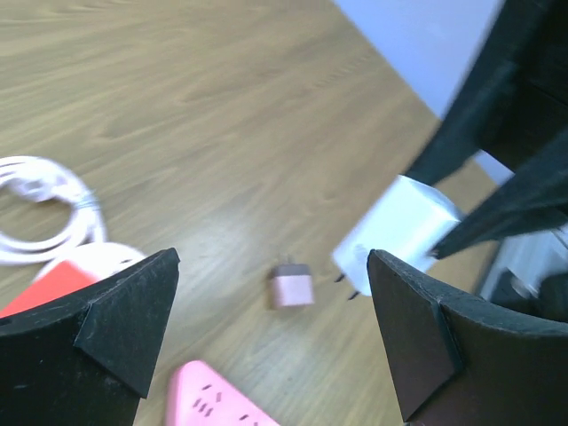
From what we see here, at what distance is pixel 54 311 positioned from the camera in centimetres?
8.3

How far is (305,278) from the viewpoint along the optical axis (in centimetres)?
38.2

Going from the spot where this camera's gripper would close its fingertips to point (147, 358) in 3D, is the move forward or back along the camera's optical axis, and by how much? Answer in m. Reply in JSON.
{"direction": "back", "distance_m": 0.030}

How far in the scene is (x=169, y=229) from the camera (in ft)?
1.20

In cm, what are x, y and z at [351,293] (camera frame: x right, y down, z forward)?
(8.1, 9.4, 43.2)

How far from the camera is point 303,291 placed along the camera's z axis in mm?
374

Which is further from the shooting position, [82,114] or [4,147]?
[82,114]

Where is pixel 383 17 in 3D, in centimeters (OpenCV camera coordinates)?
(18.9, -39.1, 67.0)

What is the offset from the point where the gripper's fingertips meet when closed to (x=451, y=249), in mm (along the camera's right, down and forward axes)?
(86, -1, 18)

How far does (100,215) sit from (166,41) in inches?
10.56

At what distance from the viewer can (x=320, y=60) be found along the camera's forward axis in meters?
0.60

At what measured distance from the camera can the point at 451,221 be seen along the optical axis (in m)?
0.16

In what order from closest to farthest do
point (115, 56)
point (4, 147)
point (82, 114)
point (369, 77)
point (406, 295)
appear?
point (406, 295), point (4, 147), point (82, 114), point (115, 56), point (369, 77)

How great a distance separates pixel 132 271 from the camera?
116mm

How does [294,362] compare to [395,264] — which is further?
[294,362]

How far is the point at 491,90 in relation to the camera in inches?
6.51

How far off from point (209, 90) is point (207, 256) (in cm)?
23.2

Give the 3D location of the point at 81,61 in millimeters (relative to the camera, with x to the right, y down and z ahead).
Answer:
(-239, -182, 399)

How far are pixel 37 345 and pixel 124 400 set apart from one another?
46 mm

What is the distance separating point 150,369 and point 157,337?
0.01 meters

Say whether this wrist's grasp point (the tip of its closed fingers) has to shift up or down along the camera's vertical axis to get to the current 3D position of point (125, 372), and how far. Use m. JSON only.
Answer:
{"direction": "down", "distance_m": 0.030}

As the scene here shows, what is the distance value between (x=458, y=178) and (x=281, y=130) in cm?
35.5

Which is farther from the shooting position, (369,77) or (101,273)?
(369,77)

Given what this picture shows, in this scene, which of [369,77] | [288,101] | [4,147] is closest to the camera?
[4,147]

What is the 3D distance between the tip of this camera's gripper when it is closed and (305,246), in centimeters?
28.3

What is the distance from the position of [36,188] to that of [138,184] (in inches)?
3.59

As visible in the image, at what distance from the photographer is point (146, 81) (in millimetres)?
427
